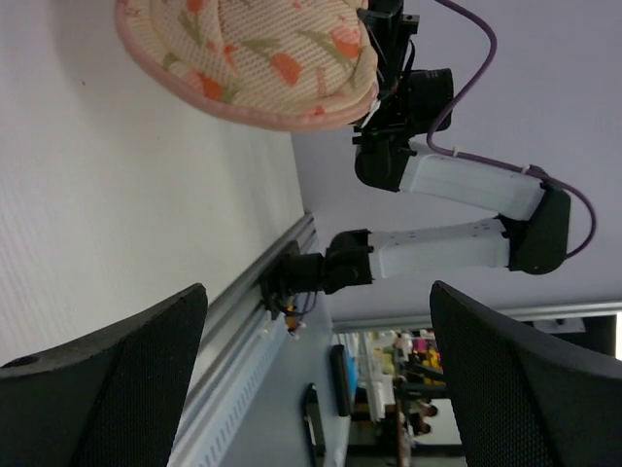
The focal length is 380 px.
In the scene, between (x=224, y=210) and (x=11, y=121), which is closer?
(x=11, y=121)

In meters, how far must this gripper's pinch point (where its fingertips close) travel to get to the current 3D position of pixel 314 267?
0.44

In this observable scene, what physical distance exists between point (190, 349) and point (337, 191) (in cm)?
77.2

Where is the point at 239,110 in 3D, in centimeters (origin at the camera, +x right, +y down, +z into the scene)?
(-4.5, -7.4, 22.4)

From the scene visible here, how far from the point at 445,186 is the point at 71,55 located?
0.41 m

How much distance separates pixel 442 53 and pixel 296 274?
543 mm

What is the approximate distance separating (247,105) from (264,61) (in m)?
0.03

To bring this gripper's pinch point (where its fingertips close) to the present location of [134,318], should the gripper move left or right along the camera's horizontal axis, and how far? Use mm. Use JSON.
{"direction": "left", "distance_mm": 46}

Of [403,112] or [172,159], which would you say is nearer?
[172,159]

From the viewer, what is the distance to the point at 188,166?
0.38 m

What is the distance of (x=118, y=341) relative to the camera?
8.5 cm

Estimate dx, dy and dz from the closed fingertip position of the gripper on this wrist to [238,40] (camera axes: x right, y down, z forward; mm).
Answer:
(-44, -132, 71)

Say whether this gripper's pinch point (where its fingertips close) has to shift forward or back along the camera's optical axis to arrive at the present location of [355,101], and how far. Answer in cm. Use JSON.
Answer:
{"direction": "forward", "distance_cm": 9.6}

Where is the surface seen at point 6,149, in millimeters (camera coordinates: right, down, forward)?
(-167, -46, 202)

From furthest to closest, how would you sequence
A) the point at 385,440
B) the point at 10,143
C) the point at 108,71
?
the point at 385,440 → the point at 108,71 → the point at 10,143

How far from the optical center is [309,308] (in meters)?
0.74

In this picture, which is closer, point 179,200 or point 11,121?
point 11,121

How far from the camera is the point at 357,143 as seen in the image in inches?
19.15

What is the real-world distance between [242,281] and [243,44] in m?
0.31

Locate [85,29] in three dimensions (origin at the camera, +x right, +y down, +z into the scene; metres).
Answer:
(-0.164, -0.146, 0.267)

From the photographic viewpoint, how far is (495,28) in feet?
2.40

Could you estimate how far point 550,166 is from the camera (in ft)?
2.58

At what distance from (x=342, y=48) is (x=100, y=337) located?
0.22 metres

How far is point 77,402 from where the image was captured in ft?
0.23

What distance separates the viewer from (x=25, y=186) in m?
0.21

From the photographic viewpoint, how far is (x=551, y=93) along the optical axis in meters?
0.75

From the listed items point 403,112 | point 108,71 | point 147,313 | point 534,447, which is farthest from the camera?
point 403,112
